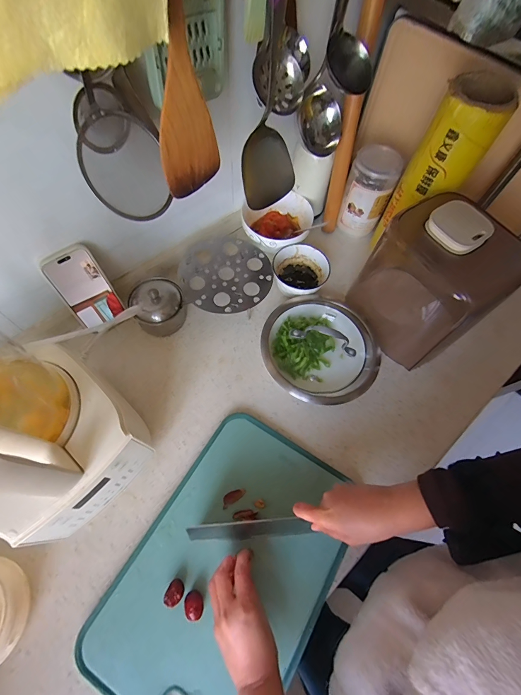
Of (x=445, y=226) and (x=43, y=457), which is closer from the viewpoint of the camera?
(x=43, y=457)

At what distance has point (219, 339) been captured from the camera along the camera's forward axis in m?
0.593

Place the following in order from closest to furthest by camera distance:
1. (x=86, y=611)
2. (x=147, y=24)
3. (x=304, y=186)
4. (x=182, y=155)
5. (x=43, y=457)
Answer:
(x=147, y=24), (x=43, y=457), (x=182, y=155), (x=86, y=611), (x=304, y=186)

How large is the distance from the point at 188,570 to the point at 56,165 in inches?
22.15

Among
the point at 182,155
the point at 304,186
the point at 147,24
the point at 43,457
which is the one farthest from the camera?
the point at 304,186

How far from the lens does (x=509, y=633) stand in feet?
0.605

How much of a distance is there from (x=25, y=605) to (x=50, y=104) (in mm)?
609

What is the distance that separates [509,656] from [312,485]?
314 mm

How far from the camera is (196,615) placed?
39.9cm

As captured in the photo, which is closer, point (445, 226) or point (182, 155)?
point (182, 155)

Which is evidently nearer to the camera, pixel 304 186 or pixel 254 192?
pixel 254 192

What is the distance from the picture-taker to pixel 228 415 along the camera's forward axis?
0.537m

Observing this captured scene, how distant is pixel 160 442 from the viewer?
50.2 centimetres

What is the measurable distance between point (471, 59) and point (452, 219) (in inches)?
9.76

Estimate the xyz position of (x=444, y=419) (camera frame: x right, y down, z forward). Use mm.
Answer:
(314, 124, 558)

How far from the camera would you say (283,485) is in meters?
0.482

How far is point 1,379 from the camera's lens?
0.331m

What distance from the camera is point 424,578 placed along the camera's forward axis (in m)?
0.348

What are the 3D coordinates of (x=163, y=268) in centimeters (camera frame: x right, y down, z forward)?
(-18.8, -15.3, 63.2)

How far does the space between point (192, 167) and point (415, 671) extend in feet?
1.660

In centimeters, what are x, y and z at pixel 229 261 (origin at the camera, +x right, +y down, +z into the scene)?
(-5.8, -16.1, 60.9)

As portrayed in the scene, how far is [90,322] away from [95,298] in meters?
0.044

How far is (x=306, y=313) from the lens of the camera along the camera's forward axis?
0.599 m
